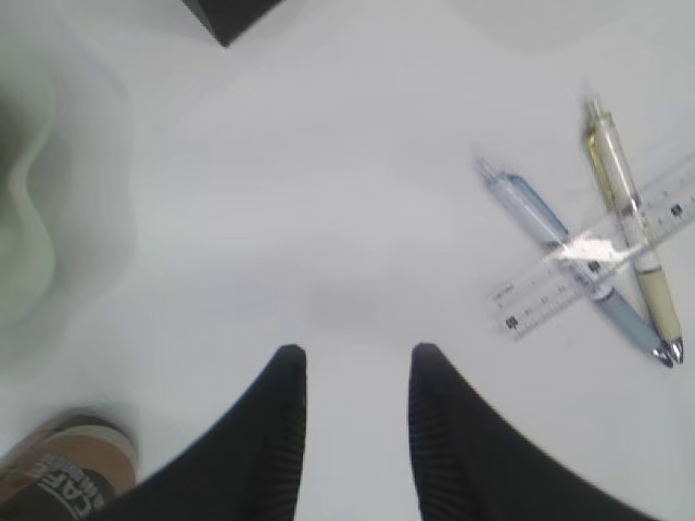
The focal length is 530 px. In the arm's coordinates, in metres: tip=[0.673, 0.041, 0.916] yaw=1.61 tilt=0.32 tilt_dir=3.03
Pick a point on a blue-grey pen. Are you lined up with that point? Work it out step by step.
Blue-grey pen: at (510, 189)
Going straight down, the gripper lands at: (340, 289)
Gap right in the picture ~ 0.085 m
Gap up in the picture ~ 0.051 m
Picture right, in the arm's axes = (cos(yaw), sin(yaw)) = (cos(1.61), sin(1.61)) = (-0.039, 0.999)
Picture up, in the arm's axes = (-sin(yaw), cos(yaw)) = (-0.999, -0.039)
Move = gap right * picture right + gap up * picture up = 0.085 * (-0.039, 0.999) + 0.051 * (-0.999, -0.039) = (-0.054, 0.083) m
Goal = tip + move = (0.673, 0.041) + (-0.054, 0.083) = (0.619, 0.124) m
Length of the move = sqrt((-0.054)**2 + 0.083**2) = 0.099 m
Lined up (within 0.02 m)? 0.099 >= 0.02, so no
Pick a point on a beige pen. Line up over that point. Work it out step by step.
Beige pen: at (604, 145)
Going straight down, the gripper lands at: (340, 289)
Gap right in the picture ~ 0.132 m
Gap up in the picture ~ 0.073 m
Picture right, in the arm's axes = (cos(yaw), sin(yaw)) = (cos(1.61), sin(1.61)) = (-0.039, 0.999)
Picture up, in the arm's axes = (-sin(yaw), cos(yaw)) = (-0.999, -0.039)
Move = gap right * picture right + gap up * picture up = 0.132 * (-0.039, 0.999) + 0.073 * (-0.999, -0.039) = (-0.078, 0.129) m
Goal = tip + move = (0.673, 0.041) + (-0.078, 0.129) = (0.595, 0.170) m
Length of the move = sqrt((-0.078)**2 + 0.129**2) = 0.151 m
Lined up before the move (within 0.02 m)? 0.151 >= 0.02, so no
